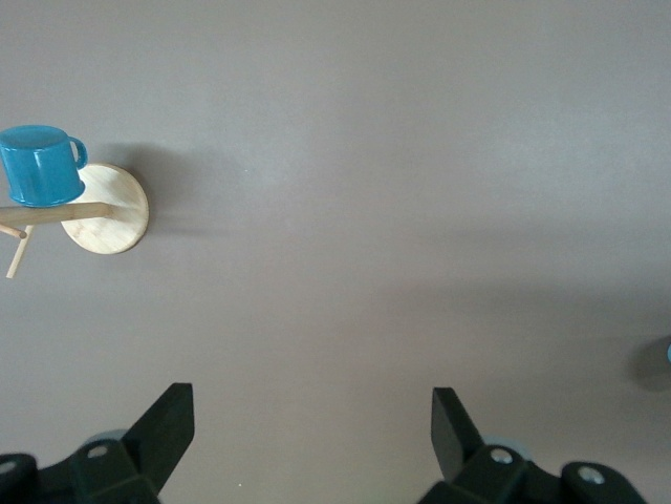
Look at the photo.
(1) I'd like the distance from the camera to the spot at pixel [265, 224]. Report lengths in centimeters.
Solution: 58.9
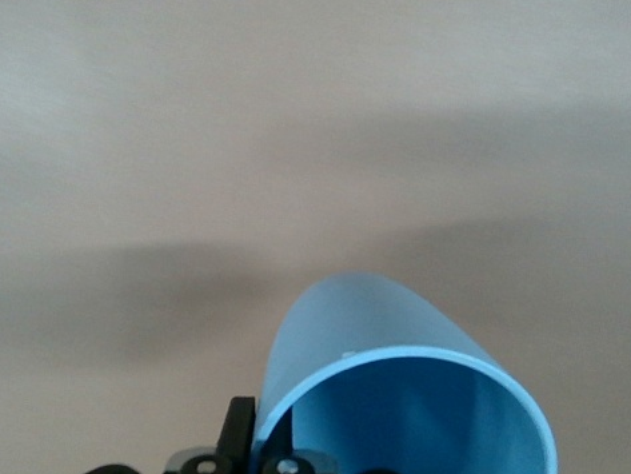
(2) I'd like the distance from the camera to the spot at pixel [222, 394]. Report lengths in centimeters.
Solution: 34.8
